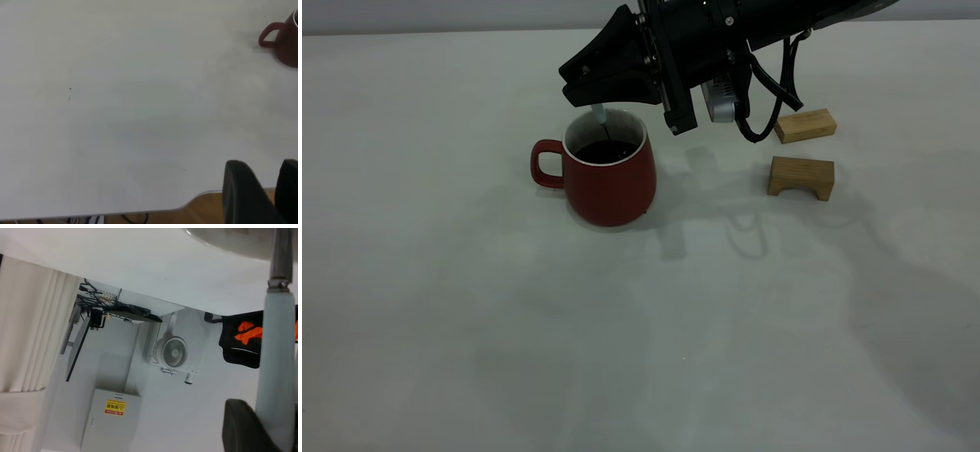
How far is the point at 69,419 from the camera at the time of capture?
2310 millimetres

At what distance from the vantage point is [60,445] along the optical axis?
91.41 inches

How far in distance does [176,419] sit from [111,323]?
1.071 m

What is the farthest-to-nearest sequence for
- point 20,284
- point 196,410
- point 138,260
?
1. point 196,410
2. point 20,284
3. point 138,260

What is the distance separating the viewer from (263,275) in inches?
15.56

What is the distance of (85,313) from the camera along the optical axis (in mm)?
1942

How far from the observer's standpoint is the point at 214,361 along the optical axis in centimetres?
266.6

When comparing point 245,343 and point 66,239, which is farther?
point 245,343

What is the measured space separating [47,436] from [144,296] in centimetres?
165.6

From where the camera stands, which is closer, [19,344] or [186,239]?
[186,239]

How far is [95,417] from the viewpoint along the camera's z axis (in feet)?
7.718

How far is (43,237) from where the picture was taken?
0.465m

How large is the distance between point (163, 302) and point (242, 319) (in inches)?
39.98

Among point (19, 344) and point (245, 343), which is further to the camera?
point (245, 343)

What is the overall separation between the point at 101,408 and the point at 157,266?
6.720 feet

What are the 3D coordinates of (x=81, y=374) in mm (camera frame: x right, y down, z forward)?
(-525, 254, 2280)

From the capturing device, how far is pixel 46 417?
2244 millimetres

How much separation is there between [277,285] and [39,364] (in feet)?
2.339

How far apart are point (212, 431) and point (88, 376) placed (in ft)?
4.359

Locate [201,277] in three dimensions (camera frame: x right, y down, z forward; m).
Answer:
(0.089, -0.107, 0.462)

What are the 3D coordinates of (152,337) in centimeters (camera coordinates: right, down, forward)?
(4.9, -4.4, 232.6)

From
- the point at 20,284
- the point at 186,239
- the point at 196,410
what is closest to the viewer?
the point at 186,239

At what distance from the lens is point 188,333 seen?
245.5cm
